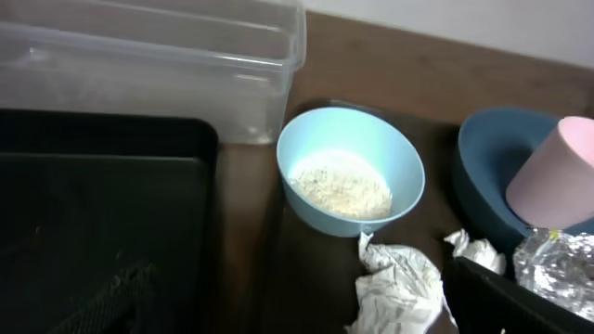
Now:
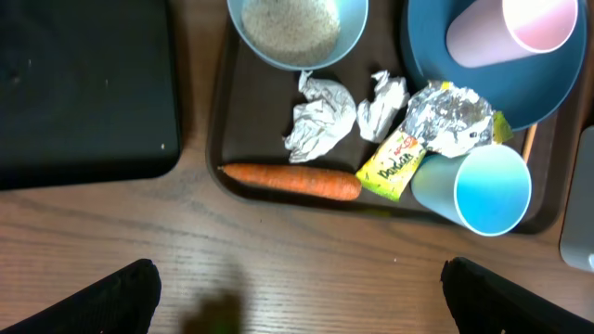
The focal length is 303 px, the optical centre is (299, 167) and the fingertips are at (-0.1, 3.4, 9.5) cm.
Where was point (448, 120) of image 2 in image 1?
[577, 284]
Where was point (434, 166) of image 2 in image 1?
out of view
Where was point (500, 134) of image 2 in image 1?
out of view
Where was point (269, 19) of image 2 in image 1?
[317, 185]
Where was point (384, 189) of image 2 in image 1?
out of view
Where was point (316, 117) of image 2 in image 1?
[389, 292]
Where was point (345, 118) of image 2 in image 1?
[431, 288]
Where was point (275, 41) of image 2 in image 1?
[326, 203]
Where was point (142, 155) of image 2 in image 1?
out of view
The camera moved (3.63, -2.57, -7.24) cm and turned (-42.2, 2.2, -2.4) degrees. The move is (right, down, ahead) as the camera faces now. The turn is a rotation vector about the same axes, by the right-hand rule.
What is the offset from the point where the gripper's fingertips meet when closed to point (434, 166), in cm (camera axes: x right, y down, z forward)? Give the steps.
In image 1: out of view, so can't triangulate
Depth by eye: about 29.3 cm
Right of the camera = (x - centre x) * depth / focal length = (434 - 299) * 29.3 / 303 = 13.1 cm
Down from the camera = (y - centre y) * depth / focal length = (166 - 167) * 29.3 / 303 = -0.1 cm
Offset = (right, down, depth) - fingertips = (13.1, -0.1, 29.3) - (-0.1, 3.4, 9.5) = (13.2, -3.5, 19.8) cm
Between the fingers? no
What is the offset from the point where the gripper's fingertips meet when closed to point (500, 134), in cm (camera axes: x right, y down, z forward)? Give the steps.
In image 1: out of view, so can't triangulate
Depth by eye: about 26.6 cm
Right of the camera: about 17.9 cm
Down from the camera: about -2.9 cm
Offset = (right, down, depth) - fingertips = (17.9, -2.9, 26.6) - (-0.1, 3.4, 9.5) = (18.0, -6.3, 17.1) cm
Between the fingers? no
